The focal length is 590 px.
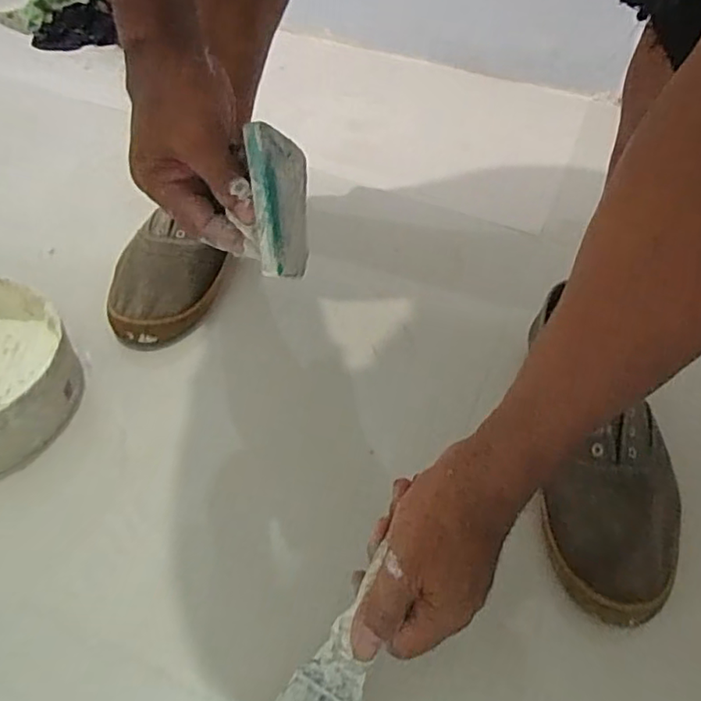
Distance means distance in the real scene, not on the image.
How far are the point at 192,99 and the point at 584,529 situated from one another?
415 millimetres

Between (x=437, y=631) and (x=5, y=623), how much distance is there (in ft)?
1.92

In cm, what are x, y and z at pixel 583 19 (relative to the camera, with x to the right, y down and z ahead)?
(39.1, -55.6, 89.7)

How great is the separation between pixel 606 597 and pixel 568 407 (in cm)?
21.3

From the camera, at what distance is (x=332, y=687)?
1.246ft

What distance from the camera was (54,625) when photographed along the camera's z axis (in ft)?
2.53

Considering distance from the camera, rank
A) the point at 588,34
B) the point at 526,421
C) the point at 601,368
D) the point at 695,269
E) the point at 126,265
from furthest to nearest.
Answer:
the point at 588,34, the point at 126,265, the point at 526,421, the point at 601,368, the point at 695,269

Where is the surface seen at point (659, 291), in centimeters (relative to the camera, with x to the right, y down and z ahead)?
(14.1, -2.9, 25.7)

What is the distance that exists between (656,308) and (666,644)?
1.215 ft

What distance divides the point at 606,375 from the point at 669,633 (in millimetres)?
343

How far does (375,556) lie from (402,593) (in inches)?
1.70

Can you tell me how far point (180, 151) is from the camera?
1.247 feet

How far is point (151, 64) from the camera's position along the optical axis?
1.188ft

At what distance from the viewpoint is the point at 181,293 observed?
0.60 meters

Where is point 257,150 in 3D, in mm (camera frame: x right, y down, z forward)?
(-59, -134, 376)

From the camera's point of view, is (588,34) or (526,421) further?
(588,34)

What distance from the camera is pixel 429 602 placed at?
347 mm

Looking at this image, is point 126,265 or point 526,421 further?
point 126,265

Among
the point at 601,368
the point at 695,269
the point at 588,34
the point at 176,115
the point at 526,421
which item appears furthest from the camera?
the point at 588,34

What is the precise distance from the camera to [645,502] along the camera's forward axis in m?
0.46

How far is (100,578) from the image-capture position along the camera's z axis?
0.82 metres

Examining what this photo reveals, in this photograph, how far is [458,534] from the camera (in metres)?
0.33

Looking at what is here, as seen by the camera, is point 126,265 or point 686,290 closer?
point 686,290
